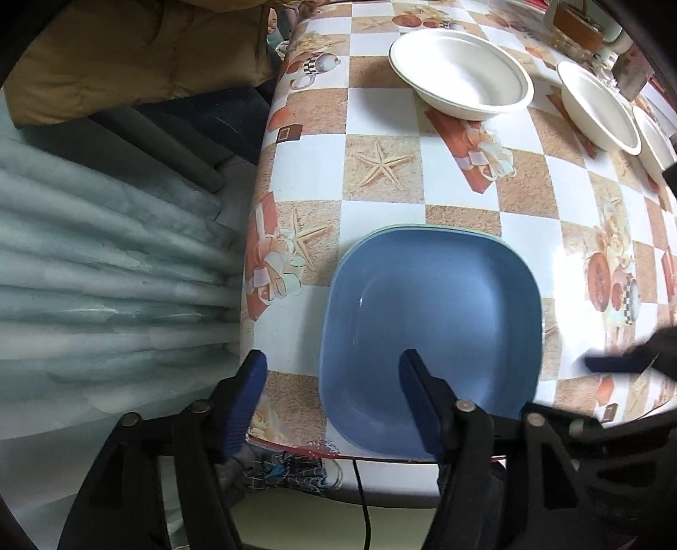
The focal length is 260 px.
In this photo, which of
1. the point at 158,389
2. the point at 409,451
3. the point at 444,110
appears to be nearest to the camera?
the point at 409,451

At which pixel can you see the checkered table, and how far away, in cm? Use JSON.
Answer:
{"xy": [381, 169], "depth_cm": 19.2}

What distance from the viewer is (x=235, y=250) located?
841mm

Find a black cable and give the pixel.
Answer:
(363, 499)

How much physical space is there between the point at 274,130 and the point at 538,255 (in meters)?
0.26

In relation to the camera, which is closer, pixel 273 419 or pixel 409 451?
pixel 409 451

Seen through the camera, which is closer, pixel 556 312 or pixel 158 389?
pixel 556 312

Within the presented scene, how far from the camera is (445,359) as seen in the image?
0.16m

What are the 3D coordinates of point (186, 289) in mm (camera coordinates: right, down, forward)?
(-360, 4, 572)

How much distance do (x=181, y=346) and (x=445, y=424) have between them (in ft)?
2.22

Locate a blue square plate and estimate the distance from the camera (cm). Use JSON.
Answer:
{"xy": [431, 313], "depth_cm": 16.8}

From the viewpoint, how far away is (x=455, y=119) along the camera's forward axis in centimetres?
18.2

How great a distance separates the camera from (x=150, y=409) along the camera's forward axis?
412mm

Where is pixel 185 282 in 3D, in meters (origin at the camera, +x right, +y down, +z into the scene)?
(-0.368, -0.014, 0.575)

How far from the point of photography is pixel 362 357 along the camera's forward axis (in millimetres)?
175

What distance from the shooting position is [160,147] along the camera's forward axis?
0.52 m

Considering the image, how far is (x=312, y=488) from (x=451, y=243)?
2.636ft

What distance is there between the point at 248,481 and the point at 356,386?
0.83 meters

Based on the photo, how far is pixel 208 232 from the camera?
0.70 meters

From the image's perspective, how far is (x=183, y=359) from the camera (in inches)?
23.61

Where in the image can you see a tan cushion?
(126, 55)
